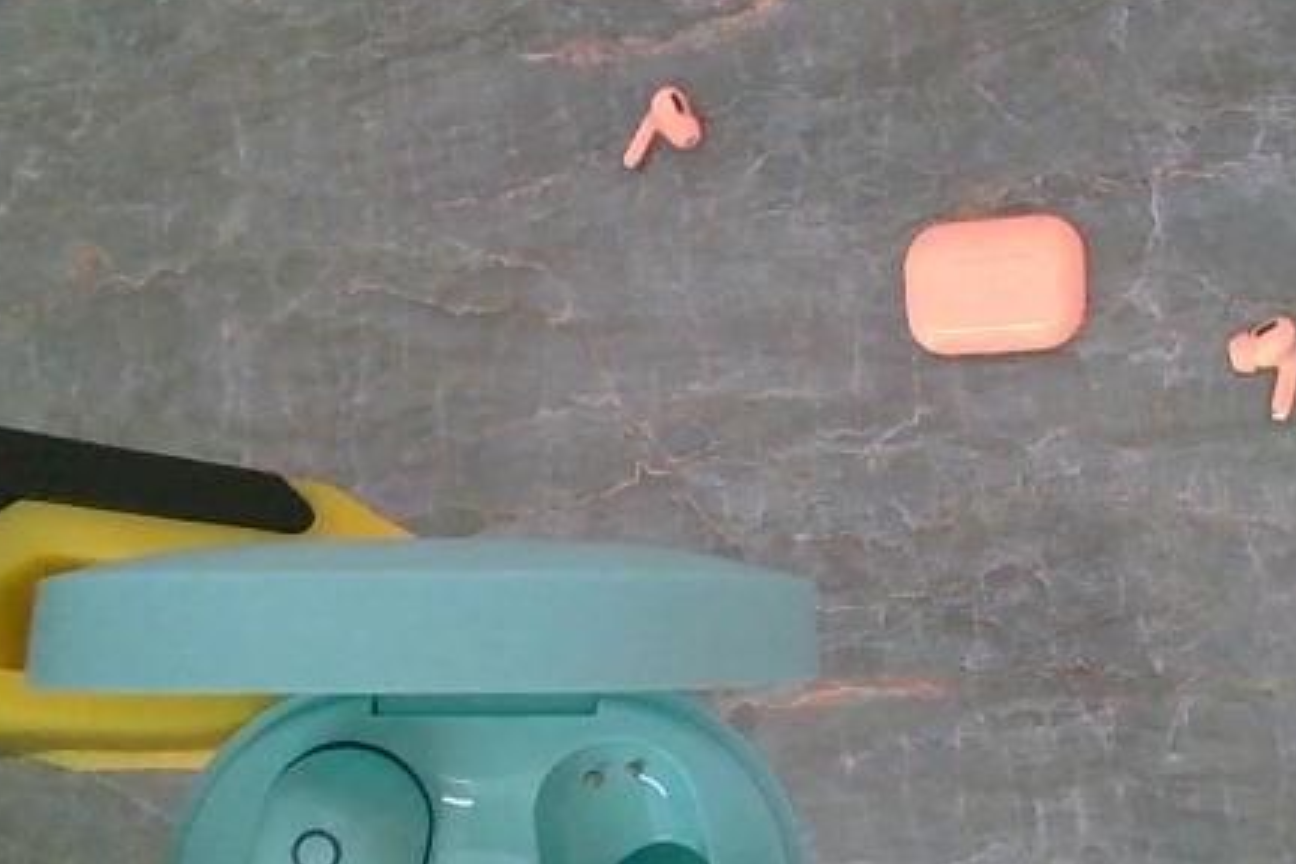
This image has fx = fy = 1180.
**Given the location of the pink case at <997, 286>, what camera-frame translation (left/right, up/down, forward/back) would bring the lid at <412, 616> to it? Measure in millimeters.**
Right by 97 millimetres, up by 86 millimetres, forward by 315 millimetres

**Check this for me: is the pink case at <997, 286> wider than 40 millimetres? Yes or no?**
Yes

